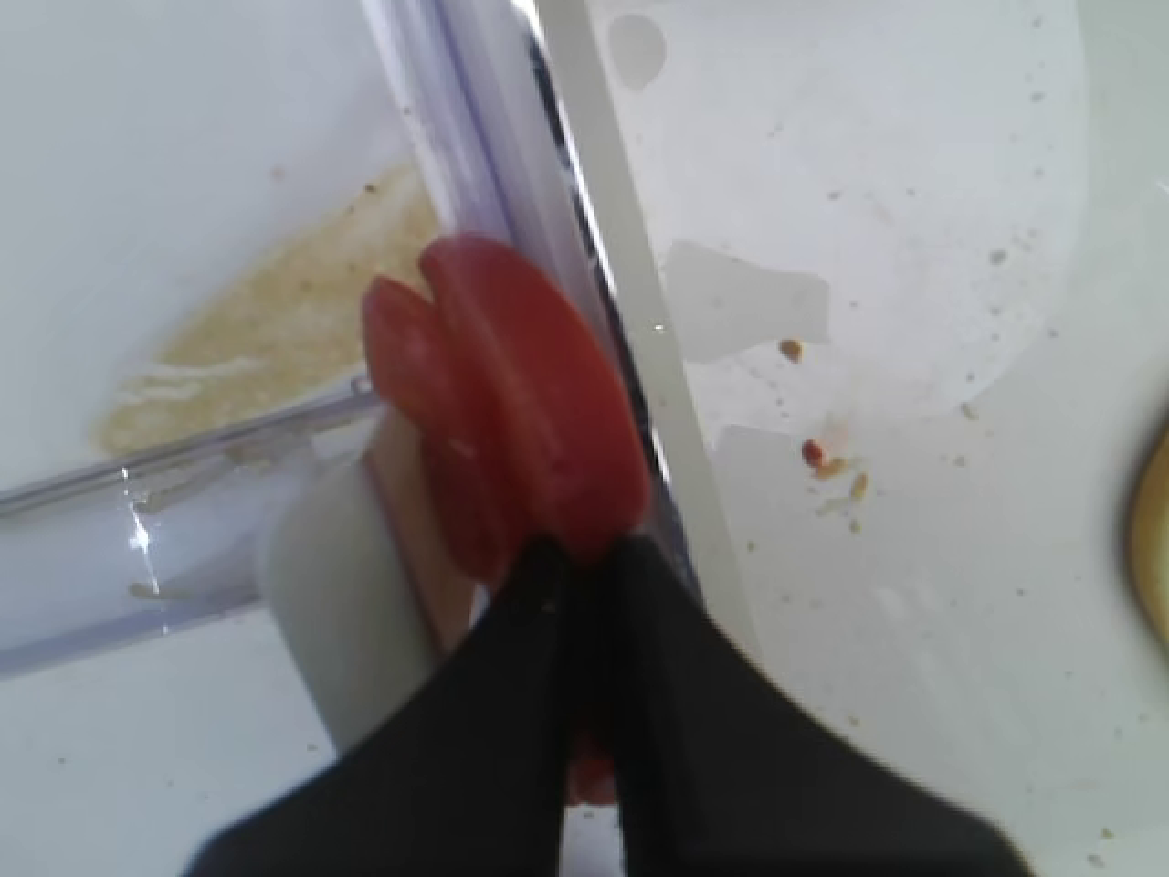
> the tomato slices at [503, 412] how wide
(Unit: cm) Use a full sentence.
Measured across, the tomato slices at [503, 412] comes to 2.9 cm.
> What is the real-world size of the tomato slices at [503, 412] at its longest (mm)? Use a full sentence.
At its longest, the tomato slices at [503, 412] measures roughly 48 mm.
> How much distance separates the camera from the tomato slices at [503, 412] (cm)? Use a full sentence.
Relative to the camera, the tomato slices at [503, 412] sits at a depth of 11.9 cm.
